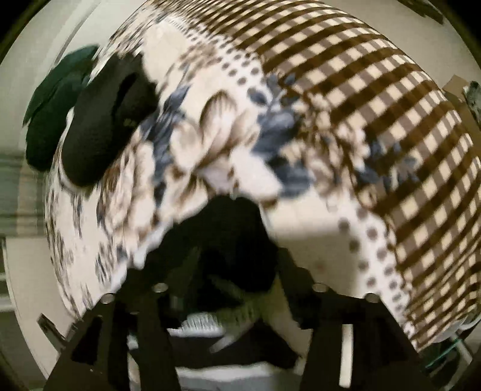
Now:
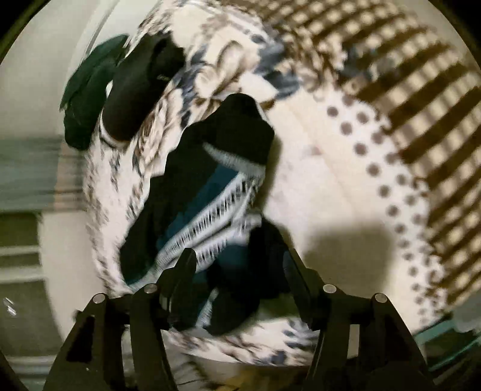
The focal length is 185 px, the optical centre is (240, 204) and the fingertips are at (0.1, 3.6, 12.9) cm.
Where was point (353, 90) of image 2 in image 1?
[369, 201]
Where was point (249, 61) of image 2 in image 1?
[244, 131]
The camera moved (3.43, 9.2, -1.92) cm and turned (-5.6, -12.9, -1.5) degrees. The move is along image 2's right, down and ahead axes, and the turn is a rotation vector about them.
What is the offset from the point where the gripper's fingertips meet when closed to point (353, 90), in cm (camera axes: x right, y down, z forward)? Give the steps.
In image 1: (369, 201)
Lens distortion: too large to triangulate
Depth: about 12.0 cm
Right of the camera: about 10.2 cm
Down from the camera: about -10.3 cm
From the fingertips = (right, down, depth) - fingertips = (10.2, -10.3, 12.0) - (0.1, 3.6, 12.9) = (10.1, -13.9, -0.9) cm
If I closed now, would that point be between the fingertips? no
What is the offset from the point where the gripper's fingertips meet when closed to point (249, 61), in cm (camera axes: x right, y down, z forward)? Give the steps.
In image 1: (244, 131)
Lens distortion: too large to triangulate
Depth: about 18.4 cm
Right of the camera: about 1.1 cm
Down from the camera: about -18.3 cm
From the fingertips = (right, down, depth) - fingertips = (1.1, -18.3, 18.4) - (0.1, 3.6, 12.9) = (1.0, -21.9, 5.5) cm
If I closed now, would that point be between the fingertips? no
